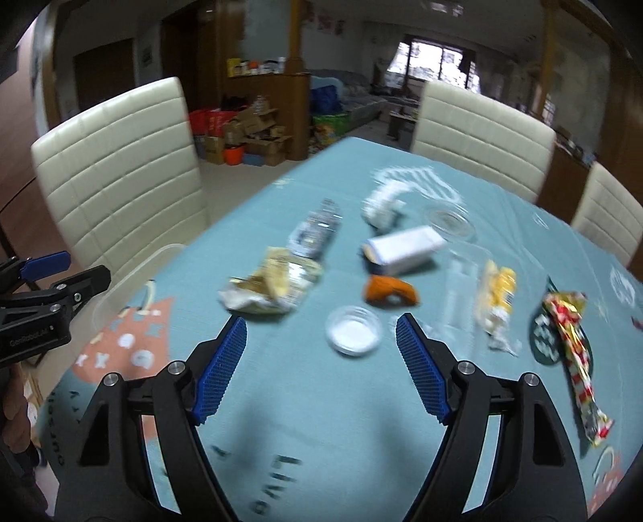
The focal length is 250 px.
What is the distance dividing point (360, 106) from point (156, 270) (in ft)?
11.335

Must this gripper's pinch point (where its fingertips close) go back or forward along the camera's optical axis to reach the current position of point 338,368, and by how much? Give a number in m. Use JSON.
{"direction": "forward", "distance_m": 0.043}

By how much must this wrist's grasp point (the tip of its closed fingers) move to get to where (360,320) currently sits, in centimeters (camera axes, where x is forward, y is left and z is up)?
(7.0, -3.1, -1.5)

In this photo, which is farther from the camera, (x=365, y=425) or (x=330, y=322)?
(x=330, y=322)

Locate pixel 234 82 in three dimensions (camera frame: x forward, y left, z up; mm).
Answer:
(1896, 858, 1733)

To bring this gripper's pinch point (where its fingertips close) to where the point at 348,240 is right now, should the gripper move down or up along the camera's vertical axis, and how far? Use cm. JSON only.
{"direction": "up", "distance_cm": 5.6}

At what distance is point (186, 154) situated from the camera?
1.649 feet

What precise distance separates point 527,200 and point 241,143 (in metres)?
2.250

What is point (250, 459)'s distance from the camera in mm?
117

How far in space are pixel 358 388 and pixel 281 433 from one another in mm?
64

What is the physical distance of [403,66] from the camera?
13.162 ft

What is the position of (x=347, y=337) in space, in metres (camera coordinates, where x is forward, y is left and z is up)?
(0.188, -0.021, -0.063)

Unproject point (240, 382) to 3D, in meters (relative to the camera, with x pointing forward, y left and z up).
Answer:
(0.158, 0.059, -0.091)

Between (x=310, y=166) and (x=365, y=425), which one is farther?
(x=310, y=166)

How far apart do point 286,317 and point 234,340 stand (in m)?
0.106

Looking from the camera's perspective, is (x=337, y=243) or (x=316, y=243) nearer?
(x=316, y=243)

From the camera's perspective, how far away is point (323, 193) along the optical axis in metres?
0.348

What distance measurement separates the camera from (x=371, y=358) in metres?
0.178

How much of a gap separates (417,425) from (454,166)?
631 millimetres

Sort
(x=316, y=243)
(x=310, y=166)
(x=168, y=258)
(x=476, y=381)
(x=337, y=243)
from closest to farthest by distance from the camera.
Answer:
(x=476, y=381) → (x=316, y=243) → (x=337, y=243) → (x=310, y=166) → (x=168, y=258)

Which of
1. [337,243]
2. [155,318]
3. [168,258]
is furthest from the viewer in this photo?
[168,258]

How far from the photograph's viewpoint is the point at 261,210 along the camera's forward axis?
0.312 meters

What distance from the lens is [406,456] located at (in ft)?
0.398

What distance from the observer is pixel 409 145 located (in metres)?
2.708

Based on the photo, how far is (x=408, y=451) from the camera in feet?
0.406

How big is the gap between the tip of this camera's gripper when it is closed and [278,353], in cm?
7.0

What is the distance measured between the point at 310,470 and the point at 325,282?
0.162 meters
